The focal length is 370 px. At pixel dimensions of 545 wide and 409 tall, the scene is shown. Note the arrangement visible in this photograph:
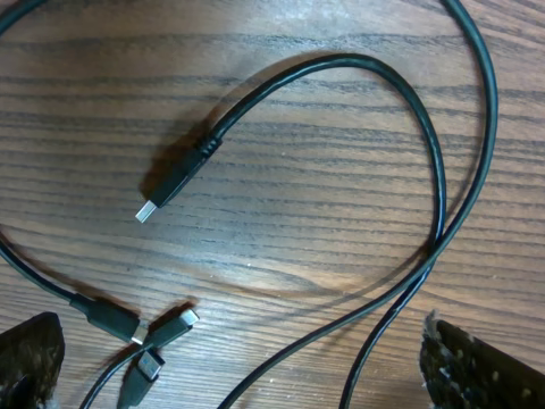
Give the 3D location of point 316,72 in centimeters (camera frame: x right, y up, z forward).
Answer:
(1.7, 5.2, 14.6)

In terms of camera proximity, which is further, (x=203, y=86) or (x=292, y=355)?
(x=292, y=355)

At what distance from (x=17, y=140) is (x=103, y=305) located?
87 mm

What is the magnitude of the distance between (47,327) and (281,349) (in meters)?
0.15

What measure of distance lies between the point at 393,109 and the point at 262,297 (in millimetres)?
109

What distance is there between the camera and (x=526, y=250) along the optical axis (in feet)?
0.67

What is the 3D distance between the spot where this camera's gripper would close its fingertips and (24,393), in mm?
51

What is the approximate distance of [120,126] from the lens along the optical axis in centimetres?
14.3

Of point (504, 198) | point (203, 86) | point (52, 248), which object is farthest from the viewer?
point (504, 198)

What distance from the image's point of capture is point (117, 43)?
130 mm

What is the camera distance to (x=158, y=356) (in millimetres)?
196

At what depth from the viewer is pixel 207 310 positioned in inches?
7.52

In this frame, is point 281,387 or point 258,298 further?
point 281,387

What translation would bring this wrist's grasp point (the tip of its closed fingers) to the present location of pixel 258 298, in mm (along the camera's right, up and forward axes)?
(0, -15, 98)

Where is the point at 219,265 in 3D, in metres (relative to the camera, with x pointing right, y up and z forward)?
(-0.026, -0.030, 0.180)

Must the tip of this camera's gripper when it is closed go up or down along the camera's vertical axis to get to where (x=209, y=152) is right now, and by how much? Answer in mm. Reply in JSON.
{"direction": "up", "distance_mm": 54}

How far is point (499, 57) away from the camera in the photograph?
0.15m

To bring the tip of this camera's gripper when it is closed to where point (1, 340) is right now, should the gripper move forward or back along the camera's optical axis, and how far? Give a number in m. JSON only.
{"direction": "back", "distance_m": 0.025}

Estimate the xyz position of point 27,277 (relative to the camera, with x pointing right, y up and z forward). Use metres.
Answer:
(-0.114, -0.034, 0.163)

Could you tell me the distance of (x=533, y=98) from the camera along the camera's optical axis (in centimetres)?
16.5

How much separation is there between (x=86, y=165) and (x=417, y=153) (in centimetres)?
14.3

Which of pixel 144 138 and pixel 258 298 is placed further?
pixel 258 298

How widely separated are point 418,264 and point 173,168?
0.13 m

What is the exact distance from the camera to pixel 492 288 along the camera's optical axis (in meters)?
0.21

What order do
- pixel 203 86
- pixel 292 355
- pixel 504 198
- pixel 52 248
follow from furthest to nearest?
pixel 292 355 > pixel 504 198 > pixel 52 248 > pixel 203 86

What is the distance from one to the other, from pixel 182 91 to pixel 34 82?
5.5cm

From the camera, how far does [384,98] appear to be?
0.508 feet
